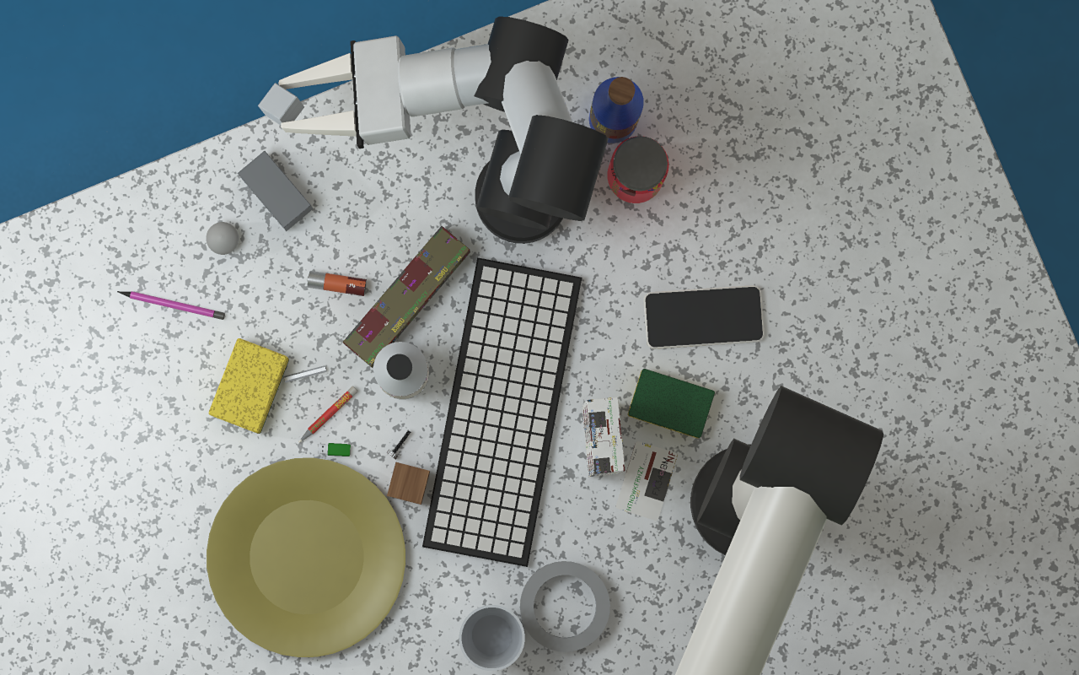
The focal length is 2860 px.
please estimate depth for the surface at <581, 565>
No need to be exact. Answer: 11 feet
Quick one: depth of the bottle near <401, 370>? No need to be exact. Answer: 11 feet
camera to the box near <603, 436> distance pls
No need to be exact. Answer: 11 feet
How far do you reckon the block near <275, 191> is from the bottle near <401, 370>? No need to be exact. Answer: 1 foot
From this vantage point, how far off is the block near <275, 191>? No need to be exact. Answer: 11 feet
